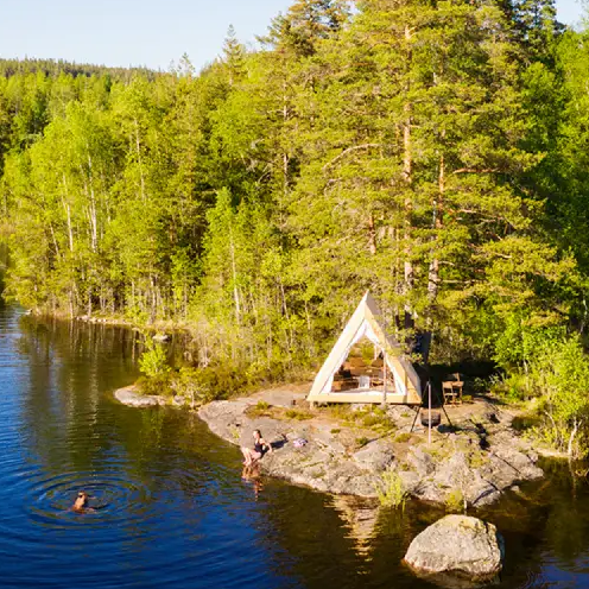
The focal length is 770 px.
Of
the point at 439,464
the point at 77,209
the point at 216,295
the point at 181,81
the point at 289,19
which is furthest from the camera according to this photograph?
the point at 181,81

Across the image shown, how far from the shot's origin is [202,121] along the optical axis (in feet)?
208

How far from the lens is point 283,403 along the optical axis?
116ft

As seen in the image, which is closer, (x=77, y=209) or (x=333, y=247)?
(x=333, y=247)

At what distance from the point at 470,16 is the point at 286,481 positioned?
22.3m

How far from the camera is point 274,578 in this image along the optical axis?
2114 cm

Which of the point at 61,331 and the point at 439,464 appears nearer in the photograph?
the point at 439,464

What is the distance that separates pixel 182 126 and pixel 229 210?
650 inches

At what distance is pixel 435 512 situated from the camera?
84.7 ft

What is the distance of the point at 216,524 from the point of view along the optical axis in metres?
24.4

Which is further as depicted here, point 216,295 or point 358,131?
point 216,295

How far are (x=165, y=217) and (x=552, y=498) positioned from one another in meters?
40.0

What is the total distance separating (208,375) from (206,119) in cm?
3219

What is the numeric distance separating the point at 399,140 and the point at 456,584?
2125 cm

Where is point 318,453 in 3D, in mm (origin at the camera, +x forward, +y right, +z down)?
(29674, 938, 6117)

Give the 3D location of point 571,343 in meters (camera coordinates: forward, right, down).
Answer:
(31.71, 11.41, 2.03)

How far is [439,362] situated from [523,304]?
8.05 m

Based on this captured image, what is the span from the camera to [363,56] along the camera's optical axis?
118 feet

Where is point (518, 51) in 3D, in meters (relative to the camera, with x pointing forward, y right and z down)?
(55.41, 16.05, -17.42)

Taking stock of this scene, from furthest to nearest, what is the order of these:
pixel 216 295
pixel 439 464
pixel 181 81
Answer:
pixel 181 81, pixel 216 295, pixel 439 464

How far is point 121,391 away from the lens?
134ft

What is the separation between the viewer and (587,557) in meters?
22.7

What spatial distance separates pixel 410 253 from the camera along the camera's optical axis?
32.8m
